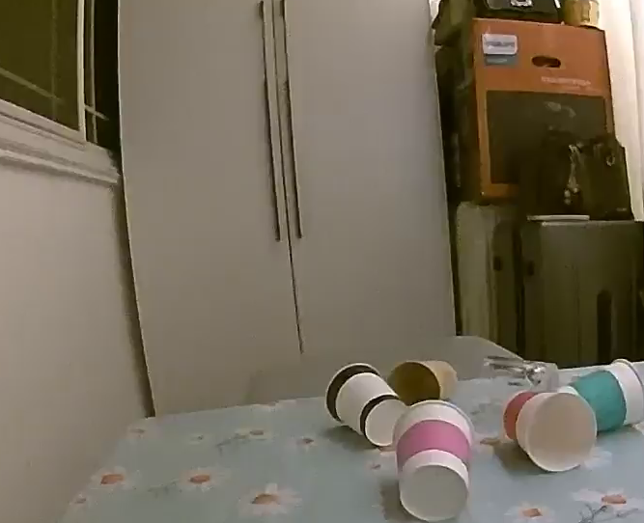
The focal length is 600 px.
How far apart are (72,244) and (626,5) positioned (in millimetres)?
1575

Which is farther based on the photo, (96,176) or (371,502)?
(96,176)

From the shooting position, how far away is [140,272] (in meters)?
1.84

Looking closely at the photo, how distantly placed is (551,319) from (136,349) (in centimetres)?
128.0

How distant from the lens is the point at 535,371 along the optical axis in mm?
621

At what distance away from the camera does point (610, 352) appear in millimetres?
1377

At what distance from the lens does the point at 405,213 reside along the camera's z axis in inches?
73.52

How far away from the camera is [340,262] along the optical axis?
6.124 ft

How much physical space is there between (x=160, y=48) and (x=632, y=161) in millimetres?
1443

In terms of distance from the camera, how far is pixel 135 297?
195.4 cm

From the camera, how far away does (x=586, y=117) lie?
1.57m

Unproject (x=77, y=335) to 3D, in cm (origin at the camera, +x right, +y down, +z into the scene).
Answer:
(-60.8, 15.2, 139.3)

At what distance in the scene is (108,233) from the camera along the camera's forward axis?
5.747 ft

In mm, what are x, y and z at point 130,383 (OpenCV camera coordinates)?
(-602, 353, 1776)

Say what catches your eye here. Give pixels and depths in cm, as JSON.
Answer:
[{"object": "teal-banded cup", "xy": [610, 396], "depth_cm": 54.3}, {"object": "red-banded cup", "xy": [550, 427], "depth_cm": 48.8}, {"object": "white cabinet", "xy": [290, 114], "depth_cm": 183.6}, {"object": "brown cup", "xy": [422, 381], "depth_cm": 68.4}, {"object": "black-banded cup", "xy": [362, 399], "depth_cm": 61.5}, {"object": "suitcase", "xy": [550, 162], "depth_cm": 144.7}]

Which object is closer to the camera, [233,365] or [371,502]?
[371,502]

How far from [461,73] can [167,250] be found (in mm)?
1027

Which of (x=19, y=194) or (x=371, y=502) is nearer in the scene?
(x=371, y=502)
